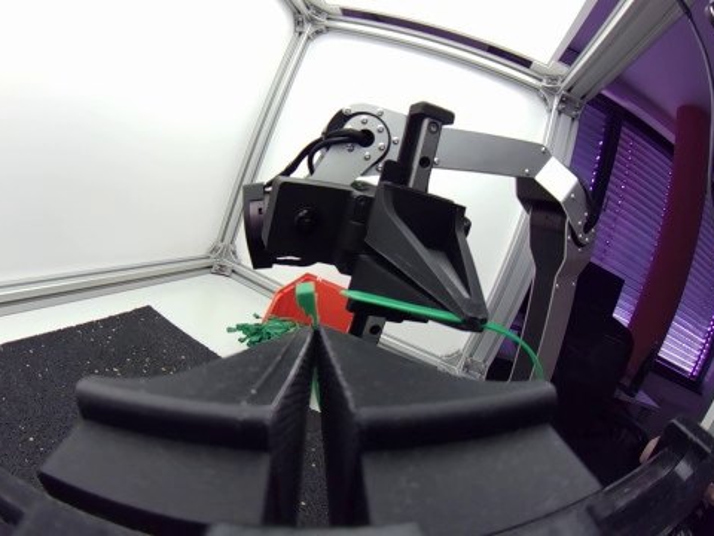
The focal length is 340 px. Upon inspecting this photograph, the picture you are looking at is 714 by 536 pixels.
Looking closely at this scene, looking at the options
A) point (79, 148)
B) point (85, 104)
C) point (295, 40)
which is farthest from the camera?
point (295, 40)

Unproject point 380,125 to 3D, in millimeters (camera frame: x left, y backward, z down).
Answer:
(-19, -236, -105)

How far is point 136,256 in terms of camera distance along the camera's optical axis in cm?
60.7

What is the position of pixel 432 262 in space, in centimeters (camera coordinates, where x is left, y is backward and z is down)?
(-2.9, -12.8, -0.2)

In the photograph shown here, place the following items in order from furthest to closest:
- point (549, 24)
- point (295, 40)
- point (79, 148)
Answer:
point (295, 40) > point (549, 24) > point (79, 148)

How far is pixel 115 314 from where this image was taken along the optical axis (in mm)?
446

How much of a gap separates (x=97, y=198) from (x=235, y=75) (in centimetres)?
42.8

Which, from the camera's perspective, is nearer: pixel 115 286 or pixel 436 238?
pixel 436 238

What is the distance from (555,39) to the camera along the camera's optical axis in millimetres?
492

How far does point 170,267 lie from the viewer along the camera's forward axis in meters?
0.677

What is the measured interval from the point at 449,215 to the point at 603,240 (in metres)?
2.674

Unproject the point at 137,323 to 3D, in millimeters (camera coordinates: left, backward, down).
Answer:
(353, -462, 99)

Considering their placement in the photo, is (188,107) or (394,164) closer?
(394,164)

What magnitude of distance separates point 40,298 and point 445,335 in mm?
855

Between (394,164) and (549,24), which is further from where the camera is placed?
(549,24)

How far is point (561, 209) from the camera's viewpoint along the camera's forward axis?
0.292 m

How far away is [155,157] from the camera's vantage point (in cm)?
55.0

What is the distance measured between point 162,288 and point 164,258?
9.3cm

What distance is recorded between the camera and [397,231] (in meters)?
0.144

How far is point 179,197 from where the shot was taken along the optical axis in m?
0.670

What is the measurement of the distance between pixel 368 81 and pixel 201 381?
87.7 centimetres

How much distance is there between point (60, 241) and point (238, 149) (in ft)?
1.701

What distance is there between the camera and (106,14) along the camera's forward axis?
288mm
